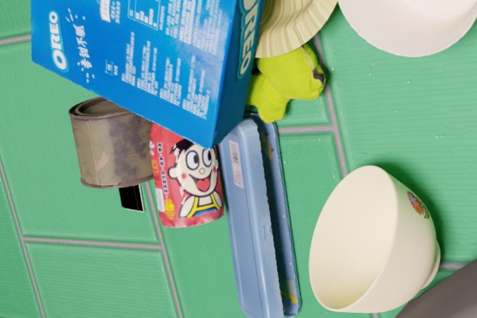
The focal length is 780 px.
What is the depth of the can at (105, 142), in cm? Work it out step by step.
Edges: (101, 97), (101, 188)
True size ~ 9.0 cm
Size in pixels = 188 - 97 = 91 px
Distance from the camera = focal length * true size / size in pixels = 780 * 9.0 / 91 = 77.1 cm
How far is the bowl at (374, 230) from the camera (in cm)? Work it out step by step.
Edges: (374, 165), (374, 313)
True size ~ 12.0 cm
Size in pixels = 313 - 165 = 148 px
Distance from the camera = focal length * true size / size in pixels = 780 * 12.0 / 148 = 63.2 cm
